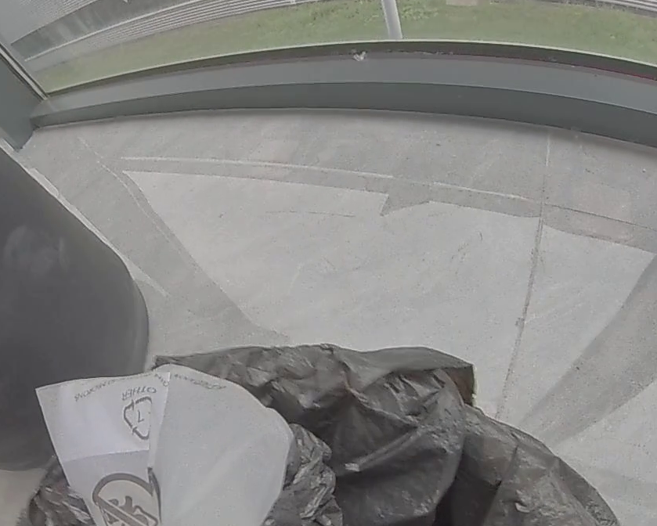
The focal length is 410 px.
Is the spot at pixel (164, 27) less than 1.4 m out from the lens?
A) Yes B) No
Answer: A
The spot at pixel (572, 373) — depth?
A) 0.63 m B) 0.32 m C) 1.24 m D) 0.17 m
Answer: B
For my depth test, please say which of the spot at pixel (193, 193) and the spot at pixel (14, 462) is the farther object.
A) the spot at pixel (193, 193) B) the spot at pixel (14, 462)
Answer: A
What's the range from the camera to the spot at pixel (1, 253)?
A) 1.95 m B) 0.48 m C) 0.97 m D) 0.24 m
Answer: D
Looking at this photo, what's the depth of the spot at pixel (64, 347)?
A) 0.29 m B) 0.48 m
Answer: A
Depth estimate for the spot at pixel (541, 422), please.
A) 0.07 m B) 0.15 m C) 0.31 m D) 0.64 m
Answer: C
Find the distance between the spot at pixel (541, 422) and the spot at pixel (64, 347).
A) 0.25 m B) 0.41 m C) 0.67 m
Answer: B
